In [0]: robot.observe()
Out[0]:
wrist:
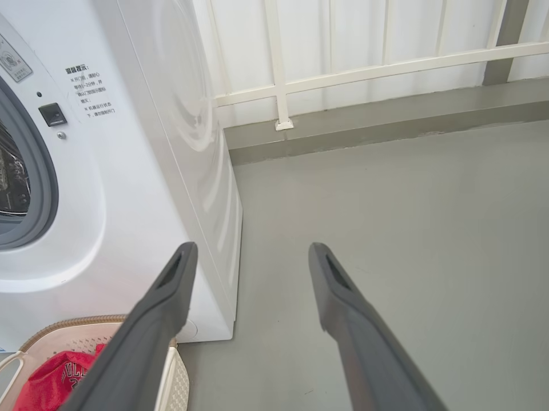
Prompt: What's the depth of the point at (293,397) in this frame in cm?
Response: The distance between the lens and the point at (293,397) is 47 centimeters.

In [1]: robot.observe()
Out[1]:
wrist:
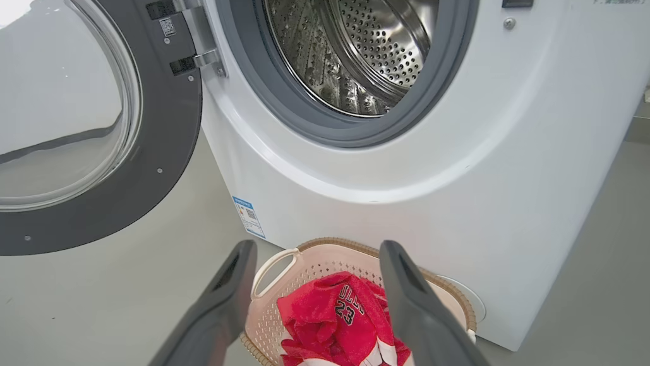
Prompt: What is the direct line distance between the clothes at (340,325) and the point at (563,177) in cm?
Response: The clothes at (340,325) and the point at (563,177) sit about 35 centimeters from each other.

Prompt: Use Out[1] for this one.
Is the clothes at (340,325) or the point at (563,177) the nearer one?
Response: Out of the clothes at (340,325) and the point at (563,177), closest to the camera is the point at (563,177).

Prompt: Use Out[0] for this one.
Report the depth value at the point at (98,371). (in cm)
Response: The point at (98,371) is at a depth of 6 centimeters.

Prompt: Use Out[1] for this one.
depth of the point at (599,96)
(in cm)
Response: Seen from the camera, the point at (599,96) lies at a depth of 26 centimeters.

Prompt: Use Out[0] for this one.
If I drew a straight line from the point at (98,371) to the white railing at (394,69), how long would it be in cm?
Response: The point at (98,371) and the white railing at (394,69) are 142 centimeters apart.

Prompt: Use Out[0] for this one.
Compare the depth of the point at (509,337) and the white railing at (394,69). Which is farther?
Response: Of the point at (509,337) and the white railing at (394,69), the one with the larger depth is the white railing at (394,69).

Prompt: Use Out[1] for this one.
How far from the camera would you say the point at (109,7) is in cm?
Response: The picture puts the point at (109,7) at a depth of 41 centimeters.

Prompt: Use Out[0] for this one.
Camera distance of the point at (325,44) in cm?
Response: The point at (325,44) sits 121 centimeters from the camera.

